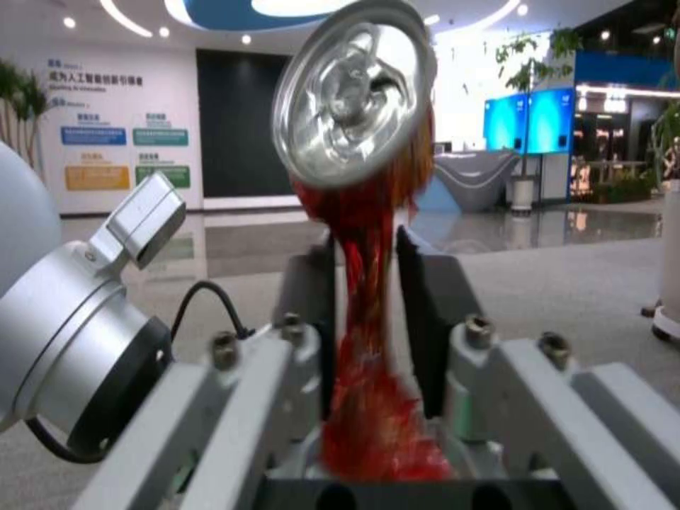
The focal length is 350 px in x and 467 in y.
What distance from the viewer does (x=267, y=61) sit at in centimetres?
544.1

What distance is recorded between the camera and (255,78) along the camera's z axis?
538.9 centimetres

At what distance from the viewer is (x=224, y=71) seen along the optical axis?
5306 mm

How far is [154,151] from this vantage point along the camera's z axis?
510.1 cm
